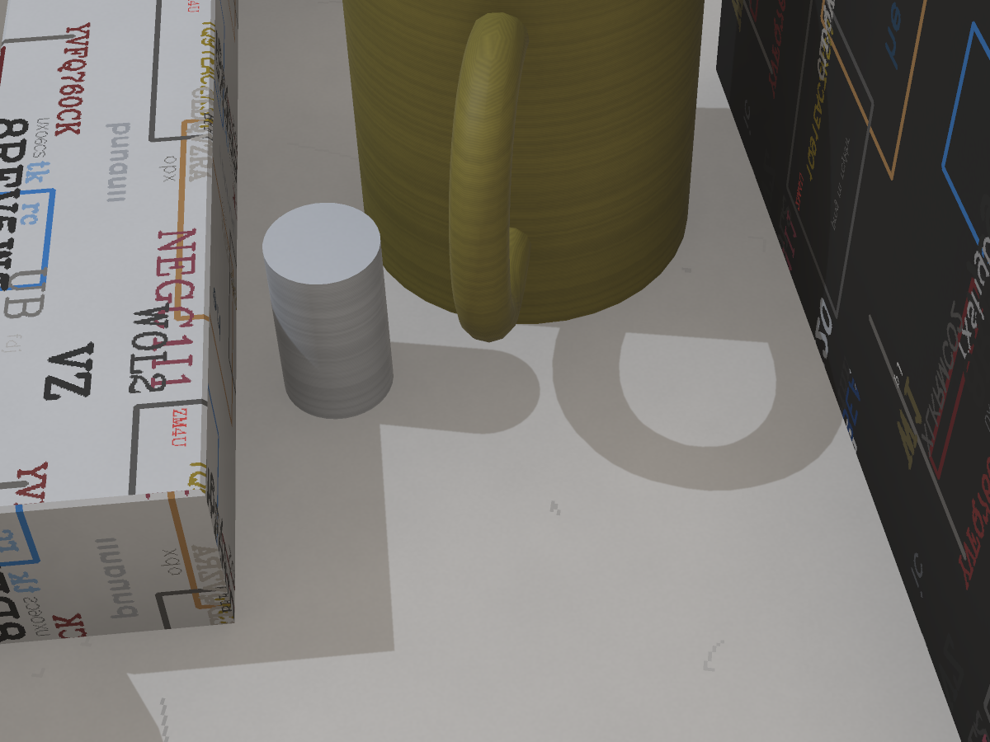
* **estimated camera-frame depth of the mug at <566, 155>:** 13 inches
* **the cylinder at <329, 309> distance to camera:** 13 inches
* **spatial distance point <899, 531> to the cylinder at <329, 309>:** 4 inches
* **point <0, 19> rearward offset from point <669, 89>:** 4 inches
